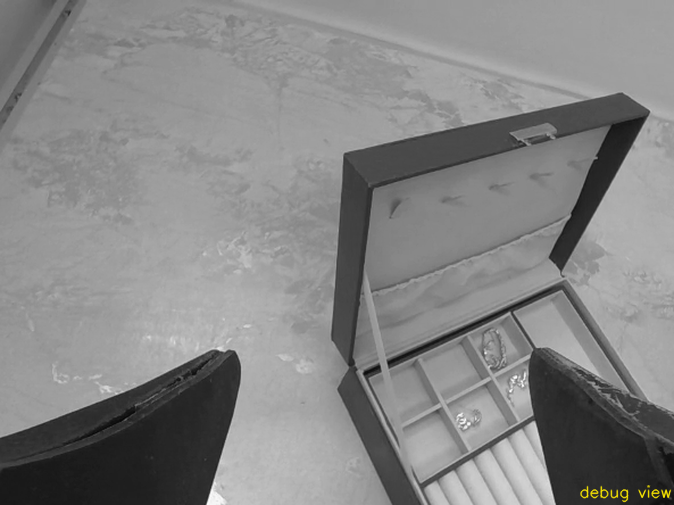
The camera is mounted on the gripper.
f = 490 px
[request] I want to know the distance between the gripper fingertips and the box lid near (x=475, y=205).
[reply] 21.2 centimeters
